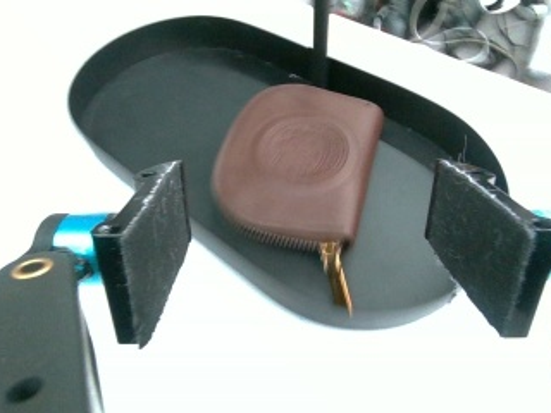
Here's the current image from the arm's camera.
checking depth order, the gold key seen at (336, 279) or the spot at pixel (54, 210) nearer the camera?
gold key seen at (336, 279)

How far from the camera would you say the brown leather key pouch seen at (297, 167) is, in metres? Number only.
0.202

What's nearer the camera in this picture, the spot at pixel (74, 219) or the spot at pixel (386, 389)?
spot at pixel (74, 219)

Pick the nearer of the spot at pixel (310, 379) and the spot at pixel (403, 152).
spot at pixel (310, 379)

Please tell me the depth of the spot at pixel (377, 224) as seen from the camera. [metres] Number only.
0.210

Any idea how far the spot at pixel (403, 152) is from the gold key seen at (336, 279), in metres? Number only.
0.102

